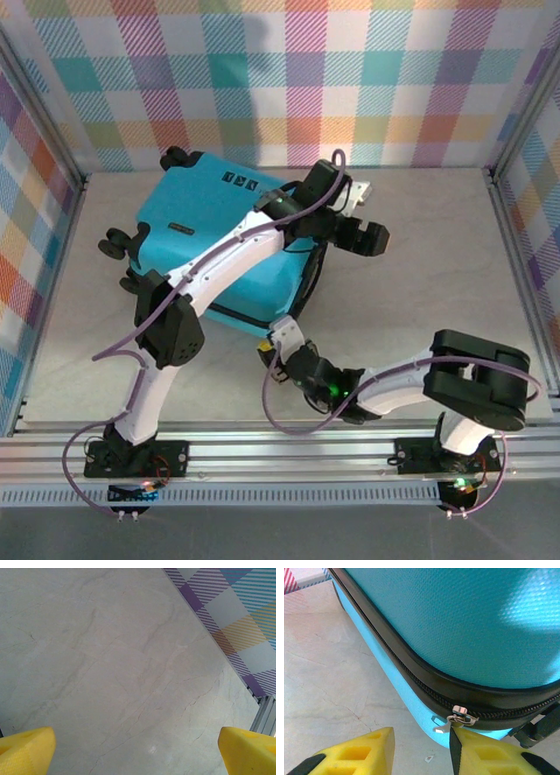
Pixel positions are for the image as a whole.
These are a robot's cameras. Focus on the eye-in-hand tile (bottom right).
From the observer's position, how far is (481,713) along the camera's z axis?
0.249 ft

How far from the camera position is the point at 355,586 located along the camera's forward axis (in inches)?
4.78

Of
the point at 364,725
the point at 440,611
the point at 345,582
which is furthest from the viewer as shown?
the point at 364,725

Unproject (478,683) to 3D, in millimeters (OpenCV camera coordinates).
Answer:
(24, 4, 69)

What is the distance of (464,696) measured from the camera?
0.073 metres

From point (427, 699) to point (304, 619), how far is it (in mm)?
372

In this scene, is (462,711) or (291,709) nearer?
(462,711)

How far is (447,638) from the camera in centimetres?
6.5

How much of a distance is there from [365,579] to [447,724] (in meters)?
0.102

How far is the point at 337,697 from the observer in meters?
0.211

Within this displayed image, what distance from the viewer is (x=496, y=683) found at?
6.7 centimetres

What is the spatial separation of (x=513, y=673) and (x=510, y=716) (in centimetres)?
2.6

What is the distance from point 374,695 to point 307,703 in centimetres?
8.1

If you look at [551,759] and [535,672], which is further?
[551,759]

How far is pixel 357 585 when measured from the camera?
12.1 centimetres

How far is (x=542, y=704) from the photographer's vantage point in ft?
0.256

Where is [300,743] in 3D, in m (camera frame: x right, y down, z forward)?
(-0.122, 0.073, 0.172)
